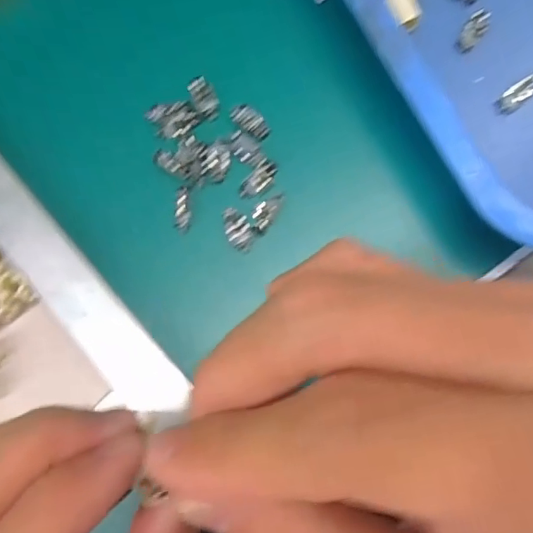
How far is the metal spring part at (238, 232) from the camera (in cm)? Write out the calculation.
Edges: (229, 208), (246, 250)
True span ≈ 2.6 cm
Span in the image = sqrt((246 - 229)^2 + (250 - 208)^2) = 45 px
Focal length ≈ 510 px
Depth = focal length * true span / span in the image = 510 * 2.6 / 45 = 29.5 cm
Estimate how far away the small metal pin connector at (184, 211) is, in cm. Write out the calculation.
Edges: (183, 186), (183, 231)
True span ≈ 2.5 cm
Span in the image = 231 - 186 = 45 px
Depth = focal length * true span / span in the image = 510 * 2.5 / 45 = 28.3 cm
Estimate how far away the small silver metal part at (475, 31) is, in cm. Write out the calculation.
Edges: (489, 11), (457, 49)
True span ≈ 2.9 cm
Span in the image = sqrt((489 - 457)^2 + (49 - 11)^2) = 50 px
Depth = focal length * true span / span in the image = 510 * 2.9 / 50 = 29.6 cm
